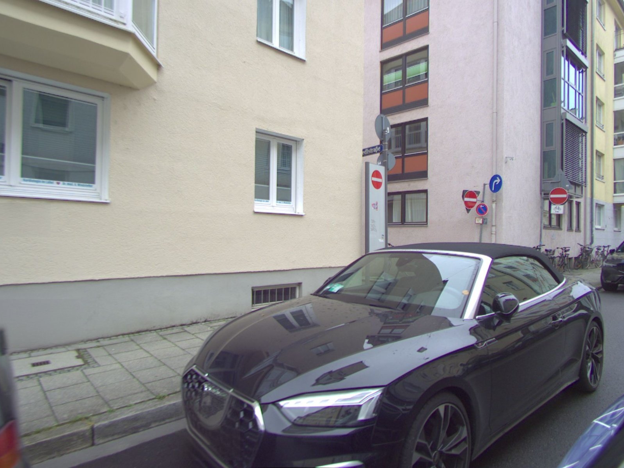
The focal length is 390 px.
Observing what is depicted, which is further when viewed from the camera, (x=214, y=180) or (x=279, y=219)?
(x=279, y=219)

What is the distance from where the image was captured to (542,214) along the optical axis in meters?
15.1

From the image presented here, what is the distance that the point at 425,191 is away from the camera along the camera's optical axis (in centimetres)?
1525

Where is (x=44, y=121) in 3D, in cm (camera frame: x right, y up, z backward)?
(-326, 131, -456)

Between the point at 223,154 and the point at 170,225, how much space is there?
4.51 ft

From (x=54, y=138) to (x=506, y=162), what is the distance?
1271 centimetres

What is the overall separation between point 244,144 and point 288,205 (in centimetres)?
140

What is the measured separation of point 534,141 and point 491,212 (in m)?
3.65

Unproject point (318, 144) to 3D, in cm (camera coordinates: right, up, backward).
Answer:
(10, 163, -735)

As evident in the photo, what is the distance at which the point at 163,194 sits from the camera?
5.37 metres

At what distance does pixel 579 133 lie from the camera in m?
16.0

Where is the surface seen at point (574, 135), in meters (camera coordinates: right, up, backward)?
(10.10, 3.67, -15.39)

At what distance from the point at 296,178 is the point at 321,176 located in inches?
20.3

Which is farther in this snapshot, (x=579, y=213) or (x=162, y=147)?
(x=579, y=213)

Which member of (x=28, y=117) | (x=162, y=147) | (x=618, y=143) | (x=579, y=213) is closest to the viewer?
(x=28, y=117)

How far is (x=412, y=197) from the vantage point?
51.3 ft

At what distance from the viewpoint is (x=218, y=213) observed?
5.93 metres

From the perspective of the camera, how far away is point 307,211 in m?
7.20

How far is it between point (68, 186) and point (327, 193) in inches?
173

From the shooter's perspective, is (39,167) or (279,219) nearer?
(39,167)

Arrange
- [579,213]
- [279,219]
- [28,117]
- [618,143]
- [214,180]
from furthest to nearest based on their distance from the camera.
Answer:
1. [618,143]
2. [579,213]
3. [279,219]
4. [214,180]
5. [28,117]

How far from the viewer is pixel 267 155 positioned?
6.84m

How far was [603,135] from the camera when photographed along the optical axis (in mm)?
21221
